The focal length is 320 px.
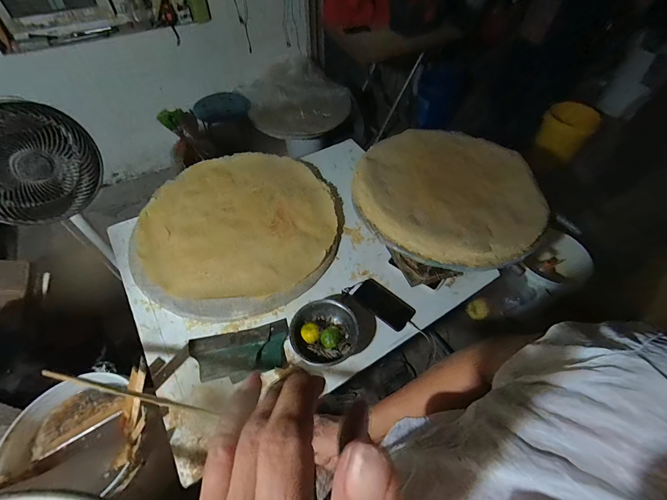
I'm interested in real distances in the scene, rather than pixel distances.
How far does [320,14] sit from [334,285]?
6.681ft

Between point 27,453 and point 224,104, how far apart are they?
1.853 metres

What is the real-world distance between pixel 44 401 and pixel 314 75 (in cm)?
235.0

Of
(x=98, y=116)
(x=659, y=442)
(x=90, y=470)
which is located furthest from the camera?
(x=98, y=116)

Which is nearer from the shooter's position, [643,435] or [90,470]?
[643,435]

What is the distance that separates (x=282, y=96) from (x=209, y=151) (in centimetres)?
60.8

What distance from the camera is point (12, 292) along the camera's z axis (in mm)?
1092

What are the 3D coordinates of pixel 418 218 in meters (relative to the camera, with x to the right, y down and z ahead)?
(0.259, -0.095, 0.981)

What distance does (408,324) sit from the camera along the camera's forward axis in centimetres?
84.9

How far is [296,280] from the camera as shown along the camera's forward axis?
895 mm

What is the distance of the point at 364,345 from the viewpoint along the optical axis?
79.0 cm

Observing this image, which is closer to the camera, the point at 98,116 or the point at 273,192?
the point at 273,192

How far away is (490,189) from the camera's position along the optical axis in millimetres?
1052

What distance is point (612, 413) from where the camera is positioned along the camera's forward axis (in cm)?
16.8

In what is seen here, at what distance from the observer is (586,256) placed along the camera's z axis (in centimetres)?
145.0

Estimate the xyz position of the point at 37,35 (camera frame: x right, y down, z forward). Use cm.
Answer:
(-145.7, -106.0, 158.0)

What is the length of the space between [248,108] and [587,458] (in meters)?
2.169

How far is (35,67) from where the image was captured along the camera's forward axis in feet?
5.341

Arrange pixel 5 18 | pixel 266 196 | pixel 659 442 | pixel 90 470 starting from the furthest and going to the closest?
1. pixel 5 18
2. pixel 266 196
3. pixel 90 470
4. pixel 659 442

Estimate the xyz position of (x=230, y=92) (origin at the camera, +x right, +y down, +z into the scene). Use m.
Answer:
(-0.652, -1.000, 2.036)

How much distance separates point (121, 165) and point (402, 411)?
7.752 feet

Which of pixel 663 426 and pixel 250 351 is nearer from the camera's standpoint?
pixel 663 426

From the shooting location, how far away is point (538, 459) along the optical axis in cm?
18.4
